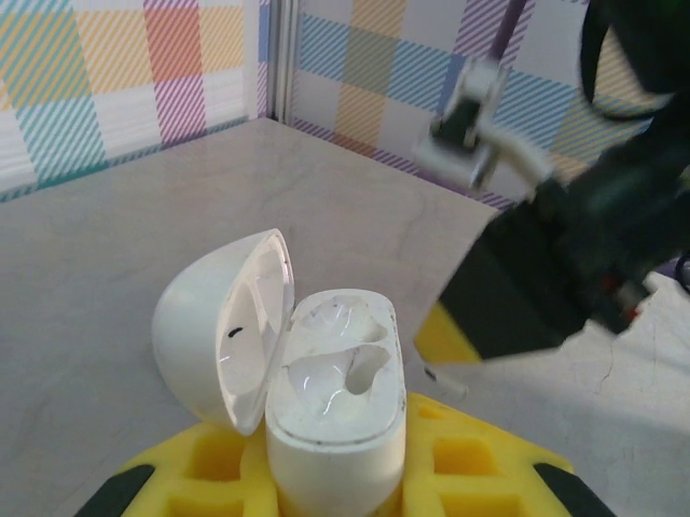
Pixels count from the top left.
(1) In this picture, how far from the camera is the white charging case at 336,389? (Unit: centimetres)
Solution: About 6.4 centimetres
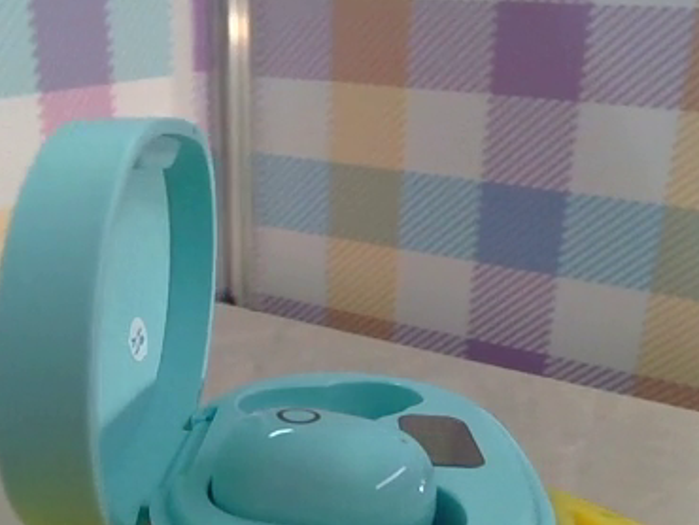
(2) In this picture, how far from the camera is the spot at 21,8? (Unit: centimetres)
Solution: About 59.1 centimetres
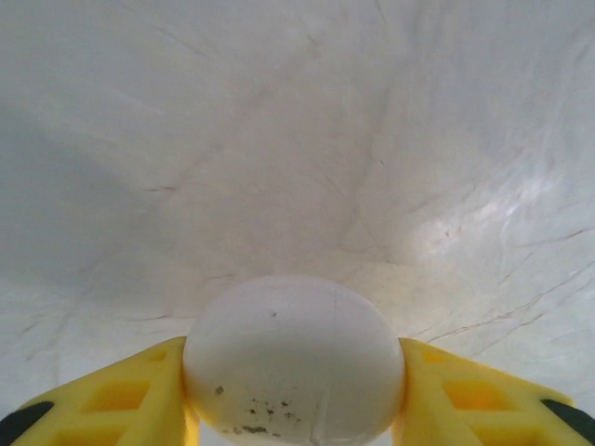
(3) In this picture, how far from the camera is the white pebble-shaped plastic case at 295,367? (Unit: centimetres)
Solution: About 7.2 centimetres
